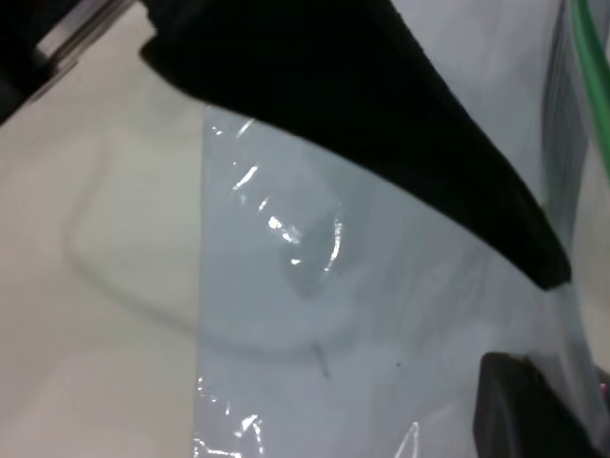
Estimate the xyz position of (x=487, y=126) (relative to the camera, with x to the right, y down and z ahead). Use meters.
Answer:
(0.076, -0.043, 0.247)

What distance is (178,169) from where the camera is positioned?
0.958ft

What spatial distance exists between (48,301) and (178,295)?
6.9 cm

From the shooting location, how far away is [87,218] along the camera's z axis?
29.6 cm

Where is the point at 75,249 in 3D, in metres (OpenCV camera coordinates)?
(-0.114, 0.010, 0.292)

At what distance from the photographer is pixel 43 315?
286 mm

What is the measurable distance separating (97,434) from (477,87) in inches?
8.81

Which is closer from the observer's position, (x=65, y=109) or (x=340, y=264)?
(x=340, y=264)

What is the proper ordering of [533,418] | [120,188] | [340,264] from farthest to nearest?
1. [120,188]
2. [340,264]
3. [533,418]

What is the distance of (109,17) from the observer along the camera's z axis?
13.09 inches

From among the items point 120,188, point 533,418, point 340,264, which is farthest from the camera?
point 120,188

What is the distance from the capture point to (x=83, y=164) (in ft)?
1.01

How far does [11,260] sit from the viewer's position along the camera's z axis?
0.30m

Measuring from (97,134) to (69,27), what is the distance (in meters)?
0.08

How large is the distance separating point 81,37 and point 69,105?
4.3 centimetres

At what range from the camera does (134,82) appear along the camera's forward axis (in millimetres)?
313

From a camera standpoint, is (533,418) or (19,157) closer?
(533,418)

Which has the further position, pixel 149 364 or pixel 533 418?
pixel 149 364

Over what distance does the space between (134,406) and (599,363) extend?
0.619ft

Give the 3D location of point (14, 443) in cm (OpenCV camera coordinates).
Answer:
(-13.3, 9.9, 27.0)

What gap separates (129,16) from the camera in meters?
0.33

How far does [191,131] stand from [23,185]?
97mm

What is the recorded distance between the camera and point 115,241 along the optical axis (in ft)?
0.95
